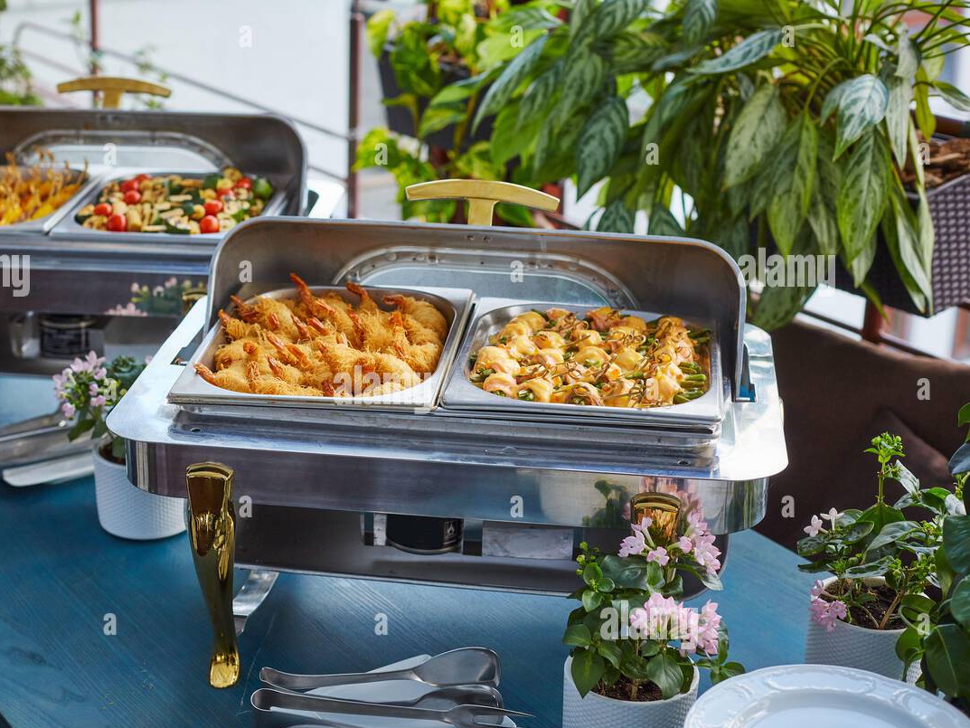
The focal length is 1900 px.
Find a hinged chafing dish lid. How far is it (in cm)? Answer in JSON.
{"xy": [494, 269], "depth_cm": 187.4}
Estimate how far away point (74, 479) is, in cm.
217.4
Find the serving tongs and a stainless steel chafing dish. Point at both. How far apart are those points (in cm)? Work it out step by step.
Serving tongs: pixel (389, 711), depth ≈ 166.7 cm
Stainless steel chafing dish: pixel (456, 445), depth ≈ 166.7 cm
Offset across the image ≈ 24.1 cm
Depth offset = 166.7 - 166.7 = 0.0 cm
Straight-line distance = √(offset across the image² + depth offset²) = √(24.1² + 0.0²) = 24.1 cm
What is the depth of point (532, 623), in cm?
186.8
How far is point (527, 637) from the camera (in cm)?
184.2
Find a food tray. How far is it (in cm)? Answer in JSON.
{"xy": [387, 401], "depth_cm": 167.9}
